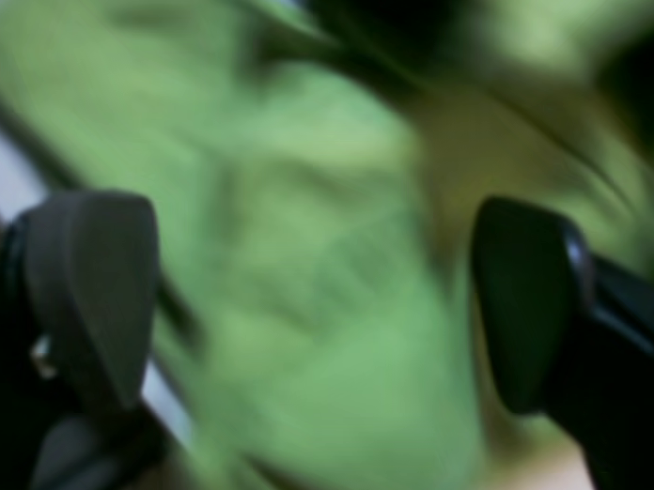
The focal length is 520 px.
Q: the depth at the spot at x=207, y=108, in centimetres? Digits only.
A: 17.7
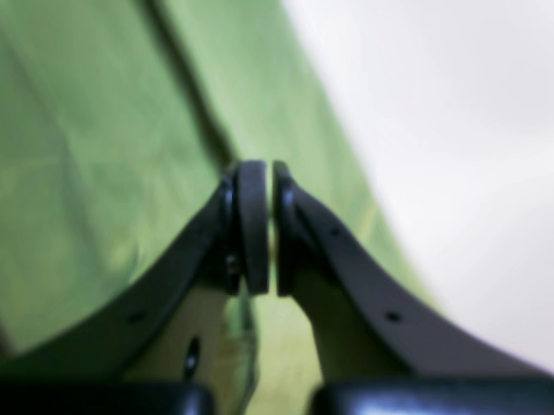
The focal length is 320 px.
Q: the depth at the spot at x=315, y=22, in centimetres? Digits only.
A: 19.4
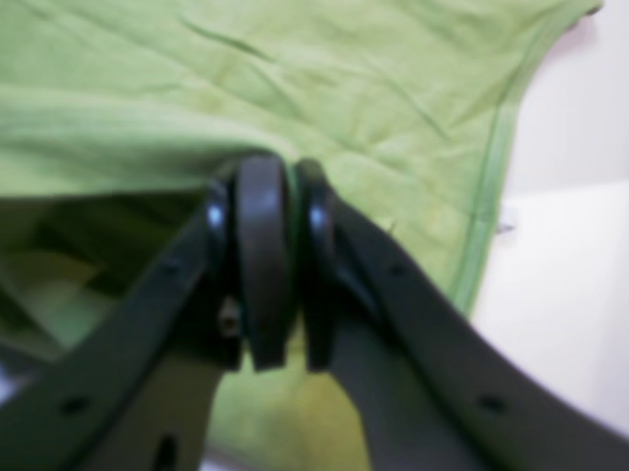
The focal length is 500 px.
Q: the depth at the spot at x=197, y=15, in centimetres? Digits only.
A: 17.1
